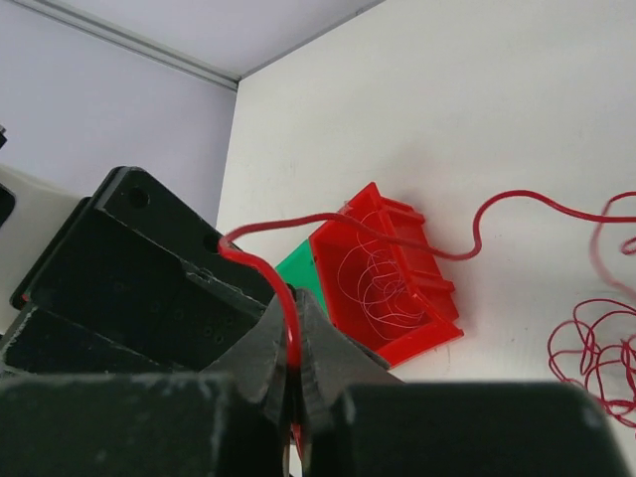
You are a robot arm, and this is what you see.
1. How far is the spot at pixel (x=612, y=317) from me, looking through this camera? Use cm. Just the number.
35
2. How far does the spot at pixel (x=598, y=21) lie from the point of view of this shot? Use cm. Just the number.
40
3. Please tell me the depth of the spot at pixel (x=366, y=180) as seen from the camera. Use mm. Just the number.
597
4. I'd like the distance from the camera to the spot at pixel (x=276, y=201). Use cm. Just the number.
77
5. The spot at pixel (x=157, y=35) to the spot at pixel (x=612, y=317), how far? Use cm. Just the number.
88
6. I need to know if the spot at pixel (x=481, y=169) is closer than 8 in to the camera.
No
